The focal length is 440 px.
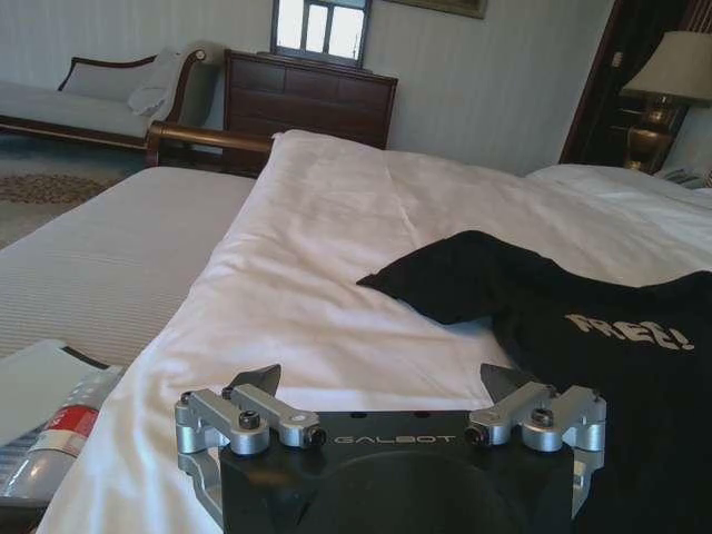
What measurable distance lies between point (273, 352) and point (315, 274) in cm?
17.9

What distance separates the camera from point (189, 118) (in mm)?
2942

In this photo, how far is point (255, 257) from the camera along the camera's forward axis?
590 mm

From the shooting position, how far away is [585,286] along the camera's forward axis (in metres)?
0.654

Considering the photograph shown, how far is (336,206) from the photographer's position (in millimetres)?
876

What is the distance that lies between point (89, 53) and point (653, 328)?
3888mm

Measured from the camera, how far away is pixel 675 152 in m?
2.496

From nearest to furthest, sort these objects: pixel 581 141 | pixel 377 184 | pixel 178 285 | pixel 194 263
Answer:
pixel 178 285
pixel 194 263
pixel 377 184
pixel 581 141

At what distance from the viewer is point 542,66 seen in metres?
3.413

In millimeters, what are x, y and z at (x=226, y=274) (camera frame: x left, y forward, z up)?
(162, 541, -2)

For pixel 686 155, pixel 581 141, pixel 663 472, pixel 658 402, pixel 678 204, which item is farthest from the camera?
pixel 581 141

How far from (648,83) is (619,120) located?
4.180 ft

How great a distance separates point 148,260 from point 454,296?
0.677 metres

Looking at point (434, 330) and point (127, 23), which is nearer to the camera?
point (434, 330)

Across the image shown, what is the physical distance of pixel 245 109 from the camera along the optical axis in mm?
2975

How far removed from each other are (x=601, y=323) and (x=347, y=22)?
3236 mm

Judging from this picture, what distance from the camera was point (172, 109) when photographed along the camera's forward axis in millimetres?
2714

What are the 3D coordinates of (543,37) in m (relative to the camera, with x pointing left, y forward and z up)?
(-1.422, 3.332, 1.800)

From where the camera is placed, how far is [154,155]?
5.350 feet

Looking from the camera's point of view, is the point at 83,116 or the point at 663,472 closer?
the point at 663,472

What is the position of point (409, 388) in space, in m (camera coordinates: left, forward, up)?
(-0.047, 0.397, -0.105)

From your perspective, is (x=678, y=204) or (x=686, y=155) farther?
(x=686, y=155)

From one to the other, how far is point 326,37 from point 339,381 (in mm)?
3376
